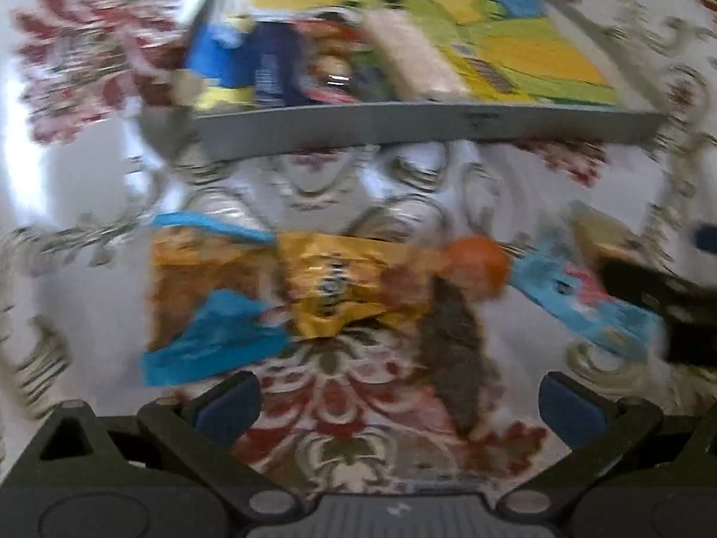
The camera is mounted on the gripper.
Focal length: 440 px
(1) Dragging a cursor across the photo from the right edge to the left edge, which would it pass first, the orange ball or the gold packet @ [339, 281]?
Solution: The orange ball
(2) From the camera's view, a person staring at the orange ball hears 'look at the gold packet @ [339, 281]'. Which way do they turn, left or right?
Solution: Left
